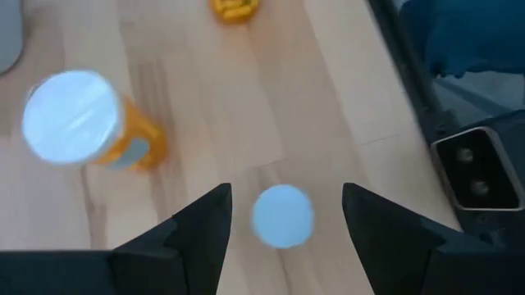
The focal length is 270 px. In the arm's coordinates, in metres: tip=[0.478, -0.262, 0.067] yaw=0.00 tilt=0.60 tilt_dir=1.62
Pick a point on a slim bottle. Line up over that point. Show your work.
Slim bottle: pixel (281, 215)
Where the gripper would land: (288, 196)
Error right in the picture ≈ -0.003 m
Error up in the picture ≈ -0.008 m
Picture right, in the arm's axes = (cos(yaw), sin(yaw)) = (cos(0.00), sin(0.00)) = (1.000, 0.000)
Picture up, in the arm's axes = (-sin(yaw), cos(yaw)) = (0.000, 1.000)
Move = error right × picture right + error up × picture up = -0.003 × (1.000, 0.000) + (-0.008) × (0.000, 1.000) = (-0.003, -0.008) m
Target = tip + move = (0.478, -0.262) + (-0.003, -0.008) = (0.475, -0.270) m
Length of the move = √((-0.003)² + (-0.008)²) = 0.009 m
Lined up before moving (within 0.02 m)? 0.009 < 0.02, so yes
